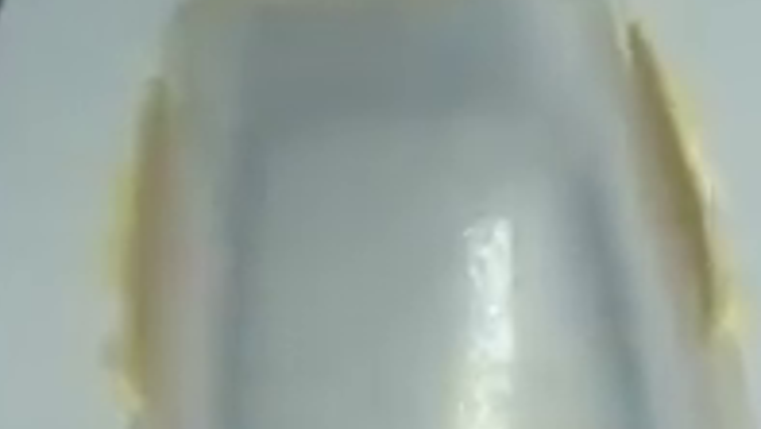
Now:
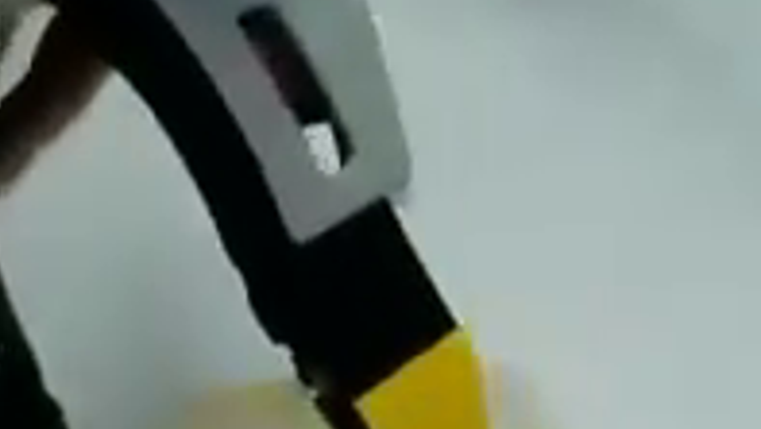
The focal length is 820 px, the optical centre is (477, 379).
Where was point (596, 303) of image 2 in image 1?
out of view
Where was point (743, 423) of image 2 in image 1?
out of view
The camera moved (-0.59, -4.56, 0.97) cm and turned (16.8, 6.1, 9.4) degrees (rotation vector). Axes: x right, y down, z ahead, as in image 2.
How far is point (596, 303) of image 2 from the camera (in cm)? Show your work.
Match in image 1: out of view, so can't triangulate
Estimated depth ≈ 31.1 cm
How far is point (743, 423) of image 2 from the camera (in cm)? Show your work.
Match in image 1: out of view, so can't triangulate
Estimated depth ≈ 27.7 cm
